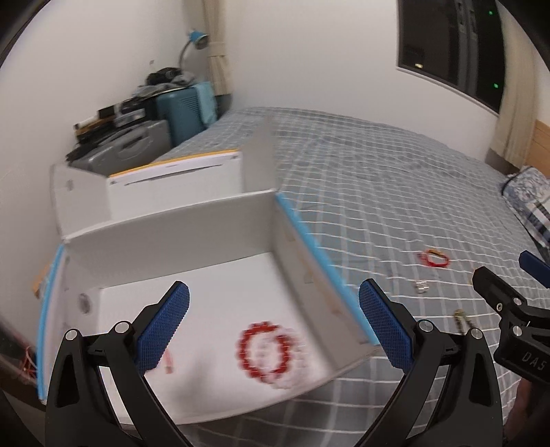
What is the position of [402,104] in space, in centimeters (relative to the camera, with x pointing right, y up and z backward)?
(72.3, 68.5, -87.7)

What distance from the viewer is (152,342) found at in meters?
0.067

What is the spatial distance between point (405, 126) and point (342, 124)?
0.402 meters

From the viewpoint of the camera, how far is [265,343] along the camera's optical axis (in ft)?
0.787

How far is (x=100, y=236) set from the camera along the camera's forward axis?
22.0cm

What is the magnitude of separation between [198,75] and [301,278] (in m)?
1.335

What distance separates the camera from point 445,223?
453mm

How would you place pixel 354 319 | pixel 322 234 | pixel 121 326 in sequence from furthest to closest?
pixel 322 234 → pixel 354 319 → pixel 121 326

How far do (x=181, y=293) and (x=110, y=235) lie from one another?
215 mm

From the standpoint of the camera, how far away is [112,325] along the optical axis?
0.753ft

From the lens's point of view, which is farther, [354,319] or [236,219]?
[236,219]

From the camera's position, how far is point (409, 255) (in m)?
0.359

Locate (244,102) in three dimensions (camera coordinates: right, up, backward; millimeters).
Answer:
(-182, 765, -1149)

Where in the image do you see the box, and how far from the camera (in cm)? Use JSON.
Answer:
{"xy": [172, 237], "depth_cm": 27.2}

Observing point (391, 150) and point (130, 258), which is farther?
point (391, 150)

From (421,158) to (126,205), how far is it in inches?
44.77

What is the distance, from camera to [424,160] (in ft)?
2.538

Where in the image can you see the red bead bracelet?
[263,352]

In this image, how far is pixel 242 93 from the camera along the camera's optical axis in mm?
1110
